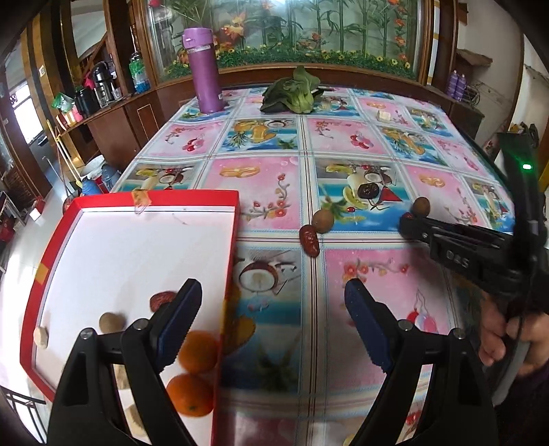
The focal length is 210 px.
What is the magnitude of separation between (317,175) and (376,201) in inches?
3.22

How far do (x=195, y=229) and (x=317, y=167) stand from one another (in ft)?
0.57

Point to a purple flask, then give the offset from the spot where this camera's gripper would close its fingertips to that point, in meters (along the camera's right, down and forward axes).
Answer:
(205,72), offset (-0.149, -0.376, 0.230)

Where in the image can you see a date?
[161,299]

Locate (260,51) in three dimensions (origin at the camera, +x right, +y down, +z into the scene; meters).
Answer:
(-0.069, -1.061, 0.958)

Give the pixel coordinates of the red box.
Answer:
(233, 218)

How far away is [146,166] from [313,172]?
0.877 ft

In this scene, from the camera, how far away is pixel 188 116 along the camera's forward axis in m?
0.43

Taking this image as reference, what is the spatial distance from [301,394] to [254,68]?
1.33 meters

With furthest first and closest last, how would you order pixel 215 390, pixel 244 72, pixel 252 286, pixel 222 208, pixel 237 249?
pixel 244 72, pixel 222 208, pixel 237 249, pixel 252 286, pixel 215 390

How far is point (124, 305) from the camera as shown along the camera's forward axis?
15.2 centimetres

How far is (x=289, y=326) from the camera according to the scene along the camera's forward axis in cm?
15.2

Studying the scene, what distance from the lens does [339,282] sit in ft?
0.56

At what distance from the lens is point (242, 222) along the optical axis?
0.22 metres

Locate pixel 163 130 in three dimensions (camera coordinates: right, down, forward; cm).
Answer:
(-23.2, -20.2, 37.3)

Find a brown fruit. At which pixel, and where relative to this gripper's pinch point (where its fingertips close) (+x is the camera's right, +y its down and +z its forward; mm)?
(111, 322), offset (-134, 46, -6)

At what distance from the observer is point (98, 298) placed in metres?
0.15

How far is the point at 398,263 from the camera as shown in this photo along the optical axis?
0.583 feet

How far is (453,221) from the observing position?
20.4cm

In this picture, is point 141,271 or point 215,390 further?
point 141,271

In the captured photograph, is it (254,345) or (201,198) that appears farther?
(201,198)
